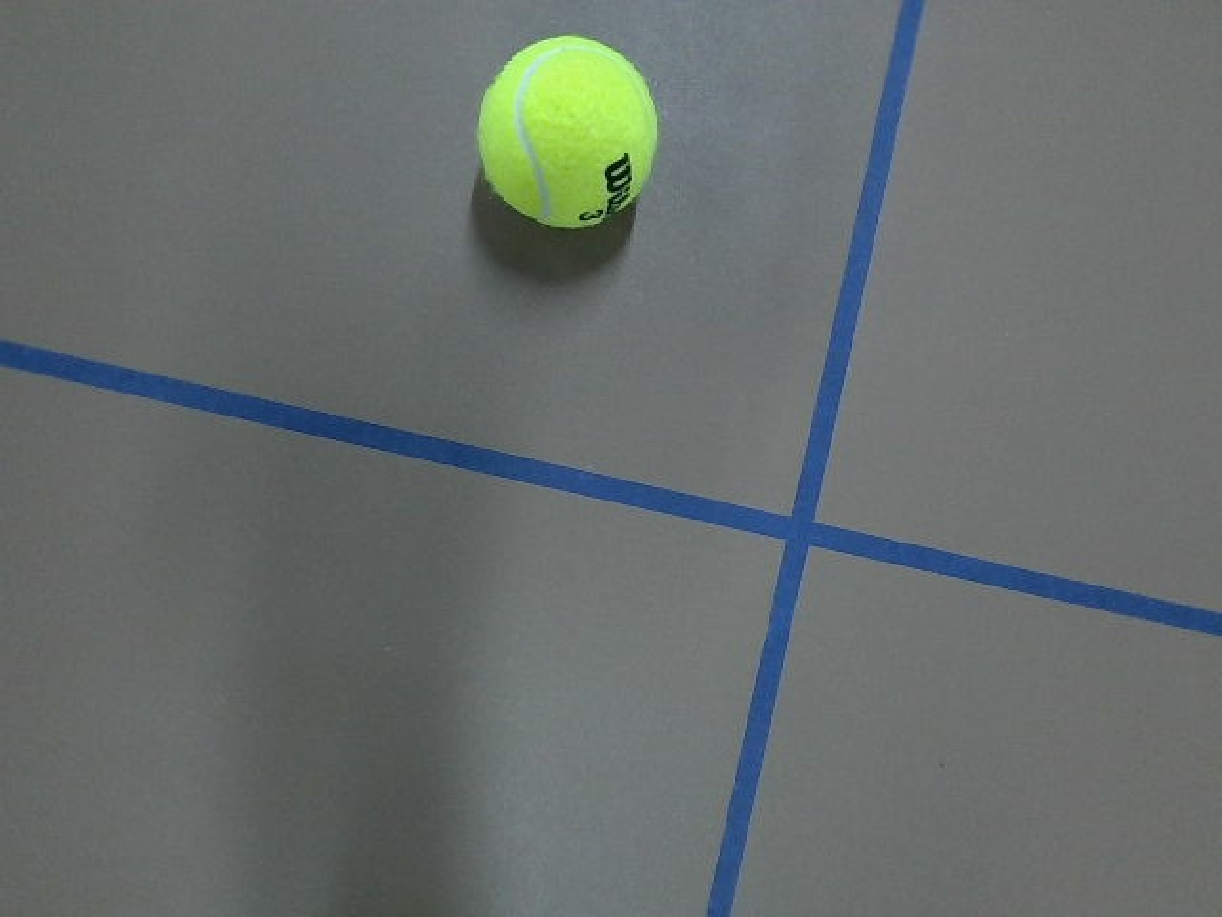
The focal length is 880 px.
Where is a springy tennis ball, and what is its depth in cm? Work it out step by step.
Location: (566, 115)
Opposite edges: (478, 132), (655, 132)
Apparent size = 655 − 478 = 177 px
True size ≈ 6.6 cm
Depth = focal length × true size / apparent size = 880 × 6.6 / 177 = 32.8 cm
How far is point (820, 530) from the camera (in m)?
0.38
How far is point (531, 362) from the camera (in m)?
0.37
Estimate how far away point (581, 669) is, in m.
0.36
